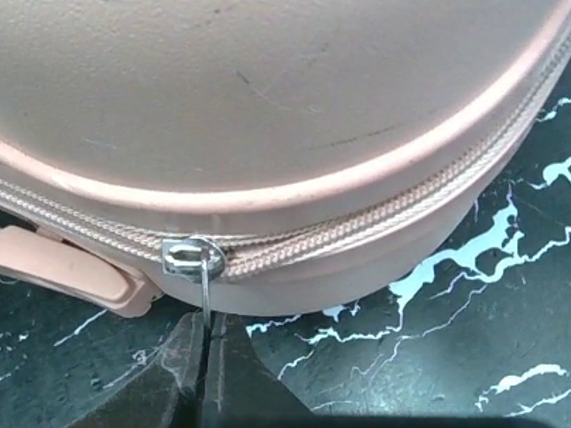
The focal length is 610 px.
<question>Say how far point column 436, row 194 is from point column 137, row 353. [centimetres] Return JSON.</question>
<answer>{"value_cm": 16.0}</answer>
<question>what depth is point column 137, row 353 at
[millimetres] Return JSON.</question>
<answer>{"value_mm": 247}</answer>
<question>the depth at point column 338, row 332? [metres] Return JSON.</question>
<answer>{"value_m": 0.244}</answer>
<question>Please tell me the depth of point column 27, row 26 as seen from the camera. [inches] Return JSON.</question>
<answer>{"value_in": 3.5}</answer>
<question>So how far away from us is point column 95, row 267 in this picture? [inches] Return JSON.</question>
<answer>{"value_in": 7.1}</answer>
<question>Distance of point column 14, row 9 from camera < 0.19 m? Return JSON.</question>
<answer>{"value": true}</answer>
